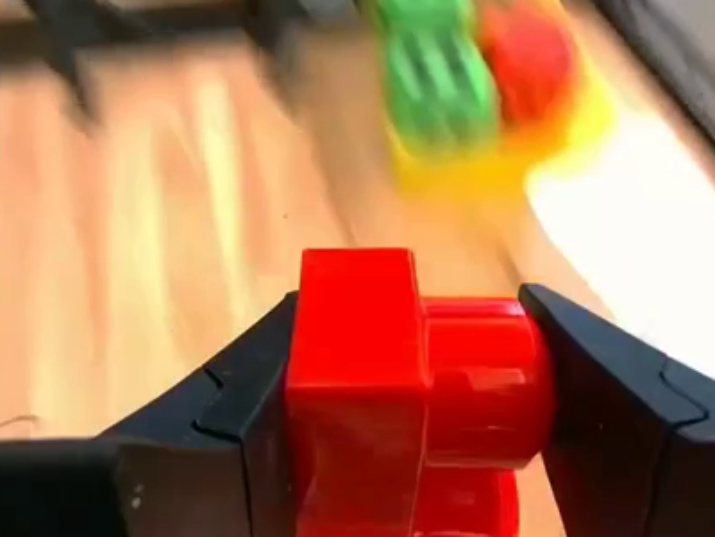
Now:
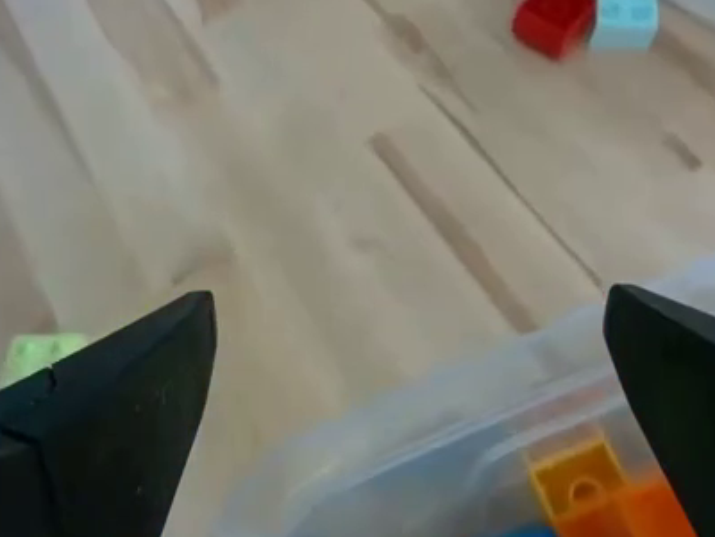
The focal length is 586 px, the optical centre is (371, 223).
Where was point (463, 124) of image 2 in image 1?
hidden
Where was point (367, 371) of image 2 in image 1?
out of view
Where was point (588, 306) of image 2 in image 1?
out of view
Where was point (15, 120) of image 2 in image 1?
[67, 311]
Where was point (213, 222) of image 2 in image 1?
hidden
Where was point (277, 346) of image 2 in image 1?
out of view
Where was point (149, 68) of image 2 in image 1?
[183, 305]
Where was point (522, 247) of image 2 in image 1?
out of view
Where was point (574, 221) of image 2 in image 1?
out of view
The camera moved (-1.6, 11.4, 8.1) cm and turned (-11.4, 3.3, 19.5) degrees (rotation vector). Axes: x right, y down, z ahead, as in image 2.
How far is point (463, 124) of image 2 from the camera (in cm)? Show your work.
In image 1: hidden, so can't triangulate
Estimated depth ≈ 31.0 cm
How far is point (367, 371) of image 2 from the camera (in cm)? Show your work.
In image 1: out of view, so can't triangulate
Estimated depth ≈ 25.9 cm
